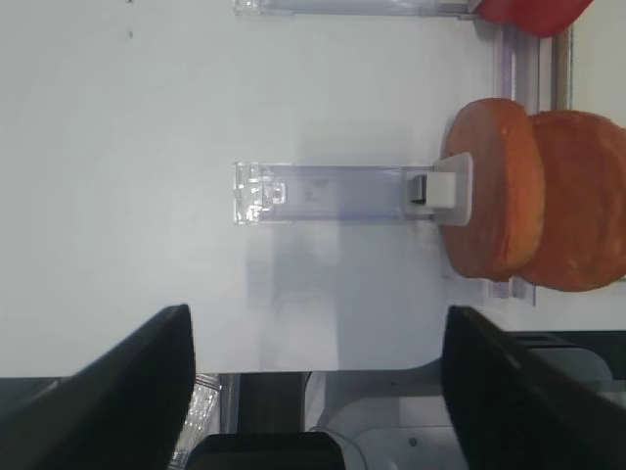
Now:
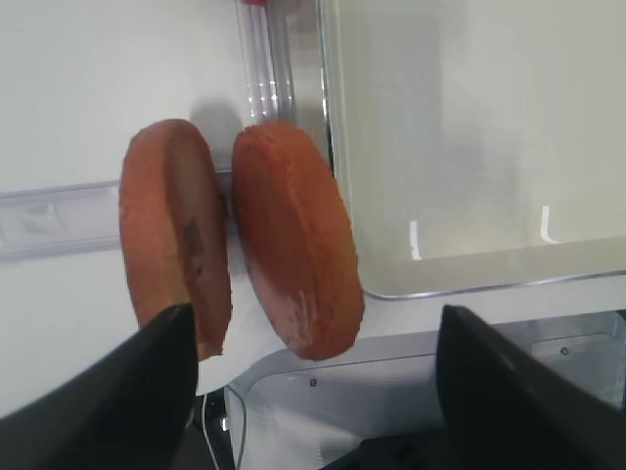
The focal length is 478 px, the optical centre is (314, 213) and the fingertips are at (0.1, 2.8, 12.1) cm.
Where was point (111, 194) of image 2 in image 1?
[388, 176]
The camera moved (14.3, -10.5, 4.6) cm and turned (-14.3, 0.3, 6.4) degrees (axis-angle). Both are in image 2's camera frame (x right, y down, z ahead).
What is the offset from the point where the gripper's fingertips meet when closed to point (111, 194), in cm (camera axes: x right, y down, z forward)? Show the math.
Match in image 1: (388, 176)
Lens distortion: small
With the camera's turn undone = (388, 176) rotated by (14.3, -0.3, -6.4) degrees = (378, 43)
Disparity in x = 378 - 111 = 267 px
Pixels from centre = 378 - 314 = 64 px
Depth = (focal length · move right - pixels from centre · move ahead) / disparity = (478 · 14.3 - 64 · 4.6) / 267 = (6835.4 - 294.4) / 267 = 6541 / 267 = 24.5 cm
Right of the camera = (x - centre x) · depth / focal length = (111 - 314) · 24.5 / 478 = -10.4 cm
Down from the camera = (y - centre y) · depth / focal length = (194 - 213) · 24.5 / 478 = -1.0 cm
Offset = (right, down, depth) - fingertips = (-10.4, -1.0, 24.5) - (0.1, 2.8, 12.1) = (-10.5, -3.8, 12.4) cm
Would the fingertips close on that exact spot? no
